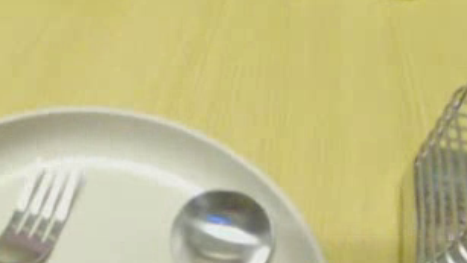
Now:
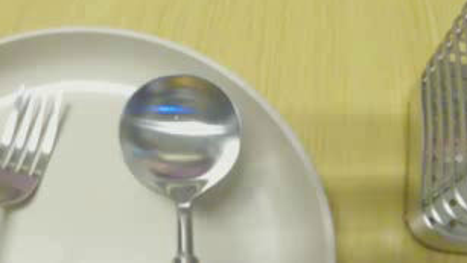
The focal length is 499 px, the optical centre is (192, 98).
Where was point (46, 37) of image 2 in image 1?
[66, 113]
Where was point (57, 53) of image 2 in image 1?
[75, 130]
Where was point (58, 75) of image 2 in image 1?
[75, 151]
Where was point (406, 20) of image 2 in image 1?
[398, 109]
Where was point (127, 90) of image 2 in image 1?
[139, 168]
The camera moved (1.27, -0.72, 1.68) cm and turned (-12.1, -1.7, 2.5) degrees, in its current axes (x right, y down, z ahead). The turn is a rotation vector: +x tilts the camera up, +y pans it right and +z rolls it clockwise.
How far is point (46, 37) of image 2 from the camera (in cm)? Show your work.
In image 1: (66, 113)
Lens distortion: too large to triangulate
Depth by eye ~ 22.9 cm
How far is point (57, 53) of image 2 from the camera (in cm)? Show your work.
In image 1: (75, 130)
Lens distortion: too large to triangulate
Depth by eye ~ 23.3 cm
